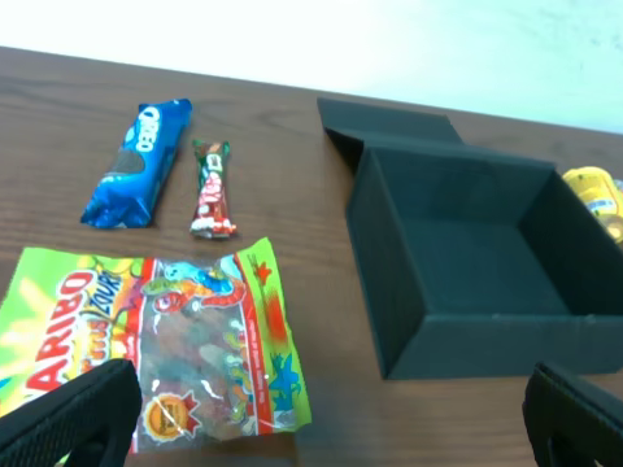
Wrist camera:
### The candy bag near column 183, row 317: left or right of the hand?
left

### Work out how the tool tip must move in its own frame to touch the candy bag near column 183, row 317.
9.3 cm left, 9.5 cm down, 14.8 cm forward

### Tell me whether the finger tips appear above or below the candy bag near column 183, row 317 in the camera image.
below

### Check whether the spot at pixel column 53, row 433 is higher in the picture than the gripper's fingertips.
no

